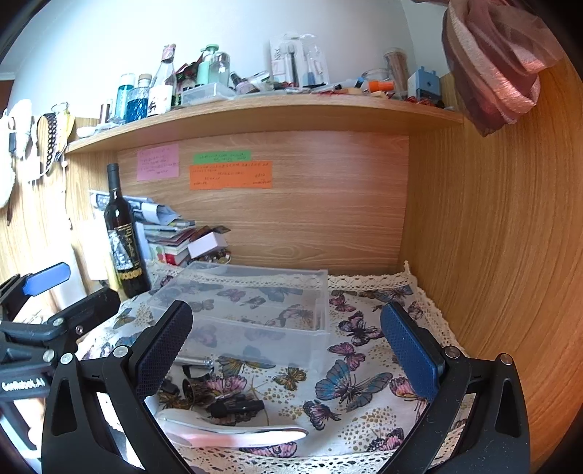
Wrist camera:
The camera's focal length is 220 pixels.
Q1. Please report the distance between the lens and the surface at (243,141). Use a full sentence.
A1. The depth at the surface at (243,141) is 18.2 in.

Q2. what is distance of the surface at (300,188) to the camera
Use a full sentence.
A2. Seen from the camera, the surface at (300,188) lies at a depth of 19.3 in.

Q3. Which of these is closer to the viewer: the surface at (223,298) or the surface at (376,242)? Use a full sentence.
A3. Comparing the surface at (223,298) with the surface at (376,242), the nearer to the camera is the surface at (223,298).

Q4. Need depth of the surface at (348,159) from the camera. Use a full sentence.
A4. Along the camera's viewing axis, the surface at (348,159) is 18.0 in out.

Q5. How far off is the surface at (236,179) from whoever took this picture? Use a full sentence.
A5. The distance from the camera to the surface at (236,179) comes out to 19.5 in.

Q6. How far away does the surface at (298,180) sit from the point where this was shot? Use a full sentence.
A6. The surface at (298,180) appears at a camera distance of 19.0 in.

